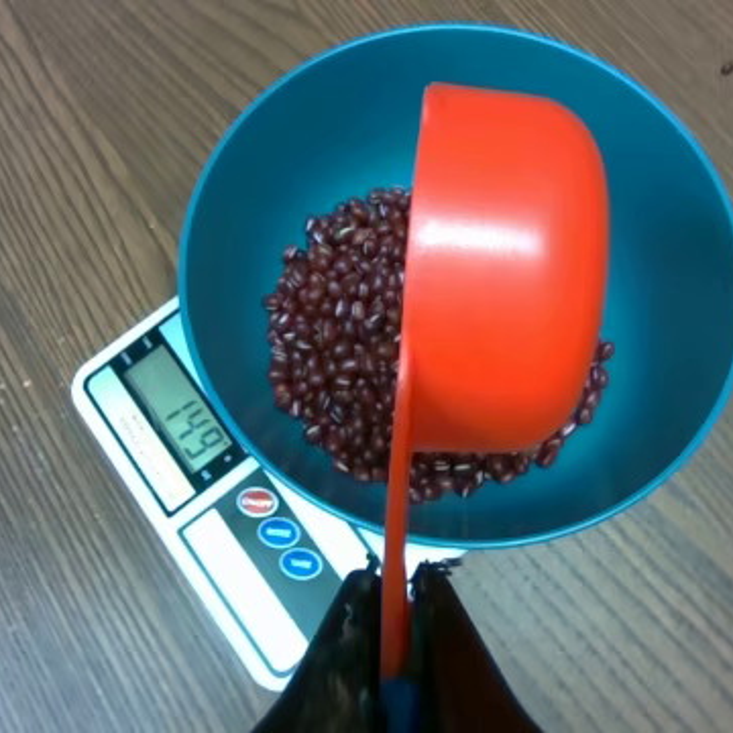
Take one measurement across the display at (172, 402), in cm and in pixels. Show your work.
Real size ~ 5.0 cm
Edge pixels: (143, 361), (213, 459)
Size in pixels = sqrt((213 - 143)**2 + (459 - 361)**2) = 120 px
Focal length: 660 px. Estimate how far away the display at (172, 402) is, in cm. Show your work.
Depth = focal length * real size / size in pixels = 660 * 5.0 / 120 = 27.5 cm
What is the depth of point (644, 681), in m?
0.258
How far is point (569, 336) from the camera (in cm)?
10.6
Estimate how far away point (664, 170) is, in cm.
21.6
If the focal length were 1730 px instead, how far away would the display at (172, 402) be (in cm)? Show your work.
Depth = focal length * real size / size in pixels = 1730 * 5.0 / 120 = 72.1 cm
